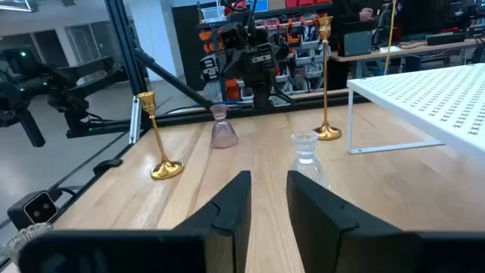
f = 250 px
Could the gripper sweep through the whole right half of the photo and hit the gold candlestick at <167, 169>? no
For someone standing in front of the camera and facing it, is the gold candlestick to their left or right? right
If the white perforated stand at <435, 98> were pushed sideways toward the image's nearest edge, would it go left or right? right
